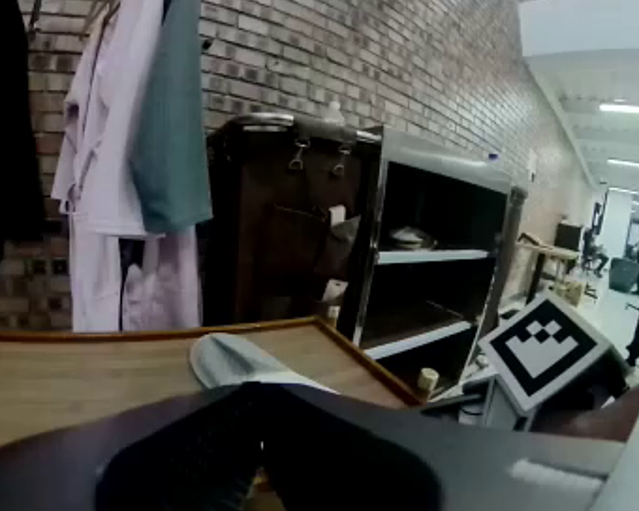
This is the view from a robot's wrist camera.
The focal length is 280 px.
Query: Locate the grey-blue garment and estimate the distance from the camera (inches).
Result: (171, 109), 14 inches
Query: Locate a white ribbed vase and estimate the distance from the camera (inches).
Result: This image doesn't seem to have a white ribbed vase in it.
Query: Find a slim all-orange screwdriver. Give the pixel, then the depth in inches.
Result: There isn't a slim all-orange screwdriver in this view.
